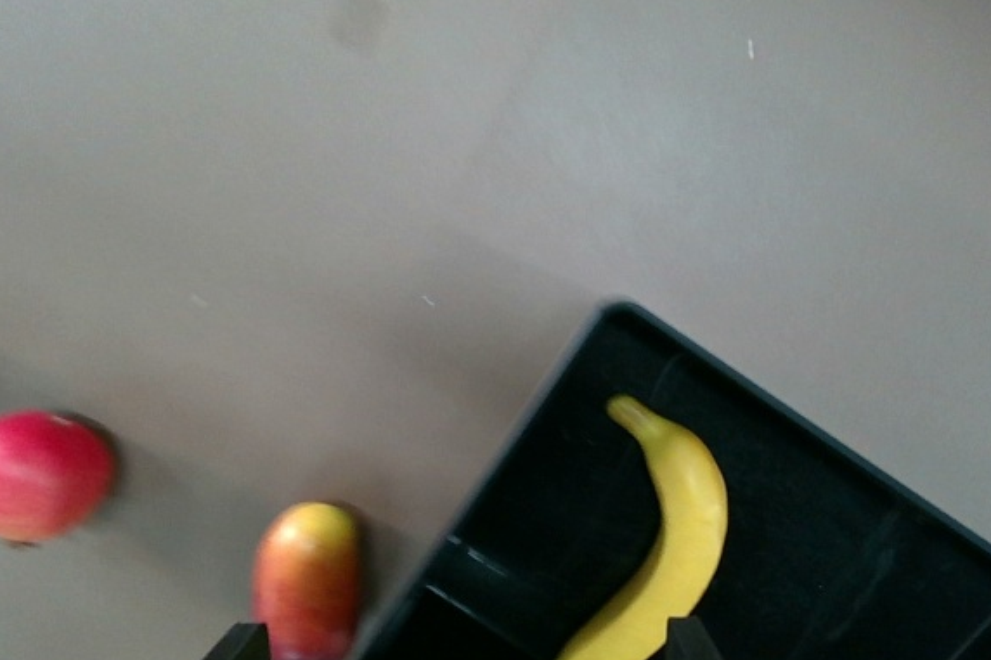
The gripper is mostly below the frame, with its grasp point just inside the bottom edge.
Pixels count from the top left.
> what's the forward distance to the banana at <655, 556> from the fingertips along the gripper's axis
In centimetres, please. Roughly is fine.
23 cm
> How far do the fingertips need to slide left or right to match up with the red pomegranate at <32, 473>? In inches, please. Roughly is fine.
Left 11 in
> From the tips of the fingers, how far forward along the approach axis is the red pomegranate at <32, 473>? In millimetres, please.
224 mm
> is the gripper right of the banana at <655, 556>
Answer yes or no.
No
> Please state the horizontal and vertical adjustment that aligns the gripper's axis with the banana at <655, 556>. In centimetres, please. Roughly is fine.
Right 9 cm; down 6 cm
